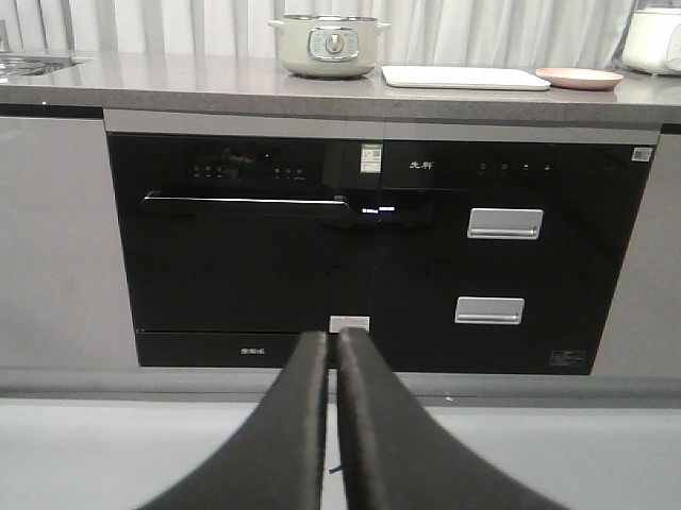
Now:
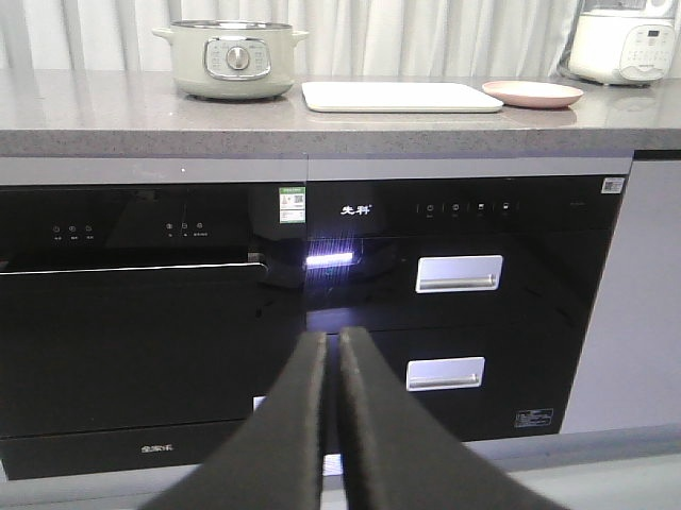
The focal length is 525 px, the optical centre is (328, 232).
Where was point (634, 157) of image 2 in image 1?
[662, 130]
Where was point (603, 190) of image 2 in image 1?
[633, 158]
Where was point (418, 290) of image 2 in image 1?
[469, 236]
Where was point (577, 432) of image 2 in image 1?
[607, 376]
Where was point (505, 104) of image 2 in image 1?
[553, 85]
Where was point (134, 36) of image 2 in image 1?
[245, 28]
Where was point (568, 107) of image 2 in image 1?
[610, 90]
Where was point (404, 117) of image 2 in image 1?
[465, 92]
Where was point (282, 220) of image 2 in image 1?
[362, 170]
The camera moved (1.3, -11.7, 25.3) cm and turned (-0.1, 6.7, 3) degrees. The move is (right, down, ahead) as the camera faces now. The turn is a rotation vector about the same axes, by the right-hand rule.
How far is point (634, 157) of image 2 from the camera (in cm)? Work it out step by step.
Same point in image 1: (662, 130)
Lens distortion: small
Corrected for the turn = (662, 130) rotated by (0.1, -6.7, -3) degrees = (576, 121)
Disparity in x = 576 - 634 = -58 px
Pixels from centre = 576 - 328 = 248 px
Depth = (focal length * move right - pixels from centre * move ahead) / disparity = (525 * 1.3 - 248 * 25.3) / (-58) = (682.5 - 6274.4) / (-58) = -5591.9 / (-58) = 96.4 cm
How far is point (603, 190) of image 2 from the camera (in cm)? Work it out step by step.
Same point in image 1: (633, 158)
Lens distortion: small
Corrected for the turn = (633, 158) rotated by (0.1, -6.7, -3) degrees = (552, 148)
Disparity in x = 552 - 603 = -51 px
Pixels from centre = 552 - 328 = 224 px
Depth = (focal length * move right - pixels from centre * move ahead) / disparity = (525 * 1.3 - 224 * 25.3) / (-51) = (682.5 - 5667.2) / (-51) = -4984.7 / (-51) = 97.7 cm
